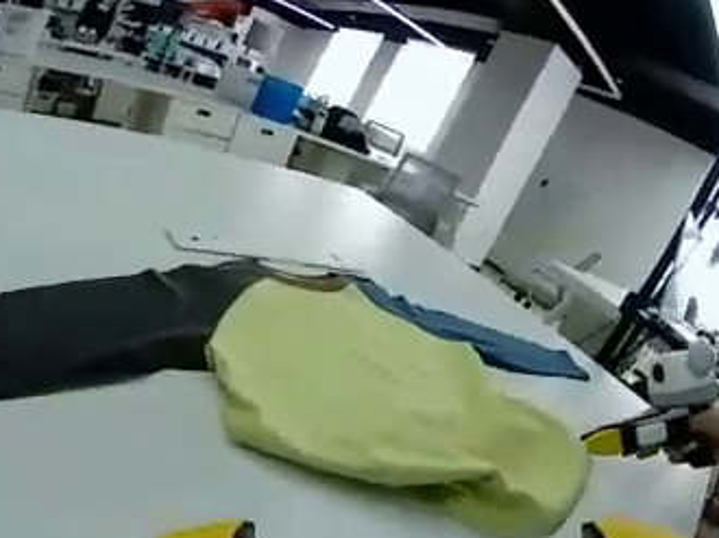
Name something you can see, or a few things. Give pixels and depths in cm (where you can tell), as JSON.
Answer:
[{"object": "dark sleeve", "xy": [1, 340]}, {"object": "thin flat template sheet", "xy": [227, 247], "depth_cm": 55.3}]

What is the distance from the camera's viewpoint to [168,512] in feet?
0.678

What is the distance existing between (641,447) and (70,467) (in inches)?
19.53

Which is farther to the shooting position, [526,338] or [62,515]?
[526,338]

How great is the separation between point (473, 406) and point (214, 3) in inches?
262.34

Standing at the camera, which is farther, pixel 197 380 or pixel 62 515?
pixel 197 380

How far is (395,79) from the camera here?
233.81 inches

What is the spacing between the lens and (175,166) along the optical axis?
31.29 inches

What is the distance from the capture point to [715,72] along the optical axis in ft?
8.796

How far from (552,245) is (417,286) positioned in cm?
462.2

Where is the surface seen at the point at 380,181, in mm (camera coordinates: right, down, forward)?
(144, -644, 3351)

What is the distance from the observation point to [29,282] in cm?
32.2

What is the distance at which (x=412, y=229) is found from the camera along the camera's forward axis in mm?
1135

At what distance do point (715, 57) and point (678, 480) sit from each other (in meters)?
3.635

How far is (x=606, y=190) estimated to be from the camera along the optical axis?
4.483 metres

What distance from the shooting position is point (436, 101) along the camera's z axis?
18.000ft

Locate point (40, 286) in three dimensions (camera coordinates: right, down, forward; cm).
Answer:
(-26.5, 0.4, 31.4)

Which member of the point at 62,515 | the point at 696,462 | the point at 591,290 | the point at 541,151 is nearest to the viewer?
the point at 62,515
